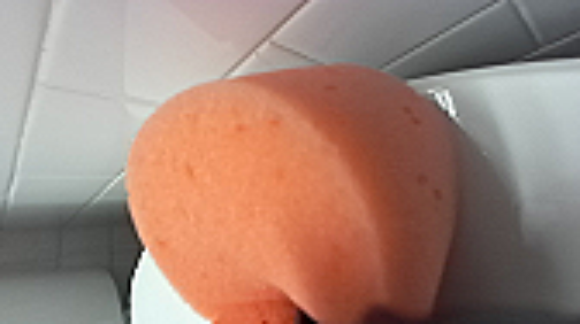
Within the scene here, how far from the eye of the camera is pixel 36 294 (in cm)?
38.1

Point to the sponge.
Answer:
[295,191]

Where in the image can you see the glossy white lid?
[519, 174]

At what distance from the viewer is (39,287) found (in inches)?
15.27

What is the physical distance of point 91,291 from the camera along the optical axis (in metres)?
0.425
